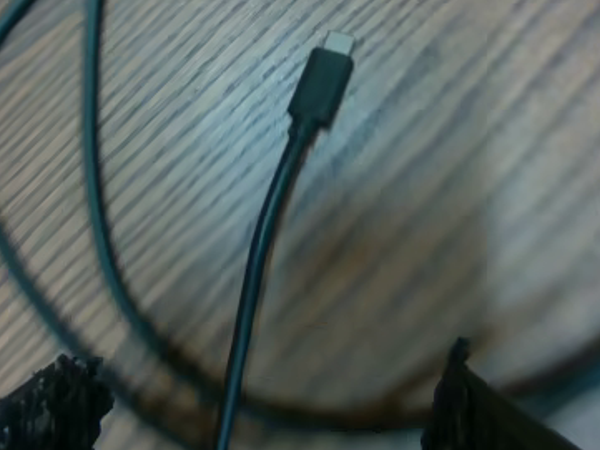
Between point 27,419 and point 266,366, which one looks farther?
point 266,366

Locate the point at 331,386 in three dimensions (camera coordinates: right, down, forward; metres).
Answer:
(0.009, 0.045, 0.154)

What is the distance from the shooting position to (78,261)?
0.511 ft

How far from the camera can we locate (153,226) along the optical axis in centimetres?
15.4

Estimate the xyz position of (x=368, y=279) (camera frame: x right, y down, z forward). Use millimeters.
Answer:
(19, 15, 152)

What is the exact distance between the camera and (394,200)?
0.494 feet

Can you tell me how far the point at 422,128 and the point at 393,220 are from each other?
2.7 cm

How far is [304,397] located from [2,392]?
0.297 ft

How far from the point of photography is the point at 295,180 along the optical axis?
0.498 ft

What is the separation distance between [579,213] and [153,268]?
0.12 m

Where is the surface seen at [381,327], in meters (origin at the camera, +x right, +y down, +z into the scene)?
(0.022, 0.028, 0.152)

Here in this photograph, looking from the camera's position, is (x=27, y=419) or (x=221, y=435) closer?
(x=27, y=419)

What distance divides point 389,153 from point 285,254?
0.133 feet

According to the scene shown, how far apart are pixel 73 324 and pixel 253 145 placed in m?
0.07

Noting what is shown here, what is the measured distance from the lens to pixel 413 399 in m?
0.15

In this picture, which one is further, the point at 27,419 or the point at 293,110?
the point at 293,110

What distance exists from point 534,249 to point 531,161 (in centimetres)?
2.4

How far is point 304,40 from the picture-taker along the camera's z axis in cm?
15.0

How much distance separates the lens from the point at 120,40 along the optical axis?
153mm

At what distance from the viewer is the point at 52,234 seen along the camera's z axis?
156mm

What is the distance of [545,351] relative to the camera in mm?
150
